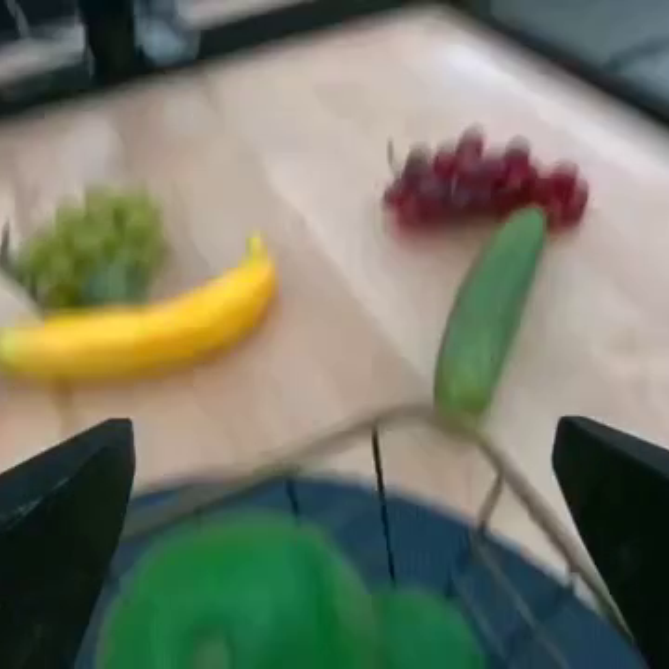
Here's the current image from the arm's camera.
fingertip-to-green fruit seen at (248, 595) lateral offset: 0.019 metres to the left
forward distance from the jaw tips along the approach axis to the green fruit seen at (248, 595): 0.010 metres
